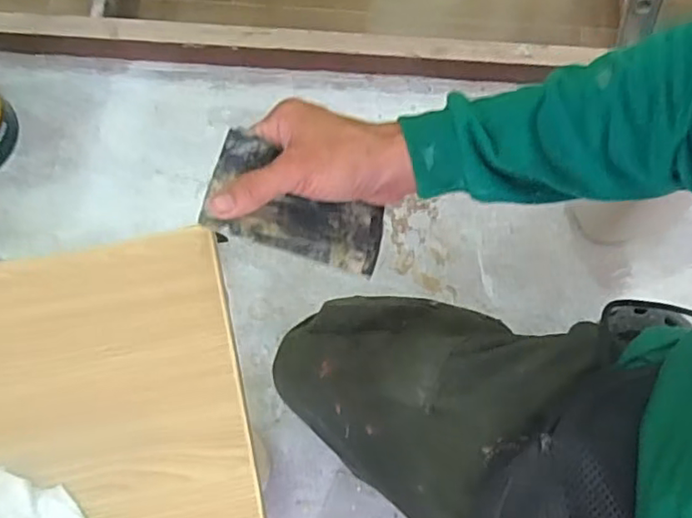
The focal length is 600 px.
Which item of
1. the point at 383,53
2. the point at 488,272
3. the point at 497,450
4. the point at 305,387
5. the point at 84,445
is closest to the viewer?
the point at 84,445

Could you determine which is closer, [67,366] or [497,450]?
[67,366]

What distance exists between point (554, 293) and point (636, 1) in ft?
2.453

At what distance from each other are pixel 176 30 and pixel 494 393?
27.15 inches

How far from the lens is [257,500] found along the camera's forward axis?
13.83 inches

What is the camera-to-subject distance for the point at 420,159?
38.7 cm

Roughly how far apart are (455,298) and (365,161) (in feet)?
1.400

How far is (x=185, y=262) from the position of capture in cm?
41.5

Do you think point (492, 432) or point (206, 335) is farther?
point (492, 432)

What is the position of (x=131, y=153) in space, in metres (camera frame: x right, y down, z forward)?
(-0.292, -0.140, 0.853)

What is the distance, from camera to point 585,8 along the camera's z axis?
1.427 m

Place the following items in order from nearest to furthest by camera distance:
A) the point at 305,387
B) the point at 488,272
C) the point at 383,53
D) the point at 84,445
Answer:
the point at 84,445, the point at 305,387, the point at 488,272, the point at 383,53

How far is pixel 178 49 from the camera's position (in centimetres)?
89.3

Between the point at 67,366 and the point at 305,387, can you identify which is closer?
the point at 67,366

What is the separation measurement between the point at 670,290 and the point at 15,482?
2.551 feet

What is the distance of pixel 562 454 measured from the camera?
34.6 cm

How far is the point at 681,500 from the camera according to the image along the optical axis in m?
0.292

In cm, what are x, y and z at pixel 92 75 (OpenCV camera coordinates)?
(-36.2, -25.8, 90.6)

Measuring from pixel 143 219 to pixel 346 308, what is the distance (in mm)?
383

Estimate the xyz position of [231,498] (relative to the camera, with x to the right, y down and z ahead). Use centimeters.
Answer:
(-6.9, 14.6, 35.1)

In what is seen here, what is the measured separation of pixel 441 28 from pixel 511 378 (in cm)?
113.4

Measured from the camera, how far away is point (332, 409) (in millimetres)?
575

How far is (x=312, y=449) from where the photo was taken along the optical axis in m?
0.707
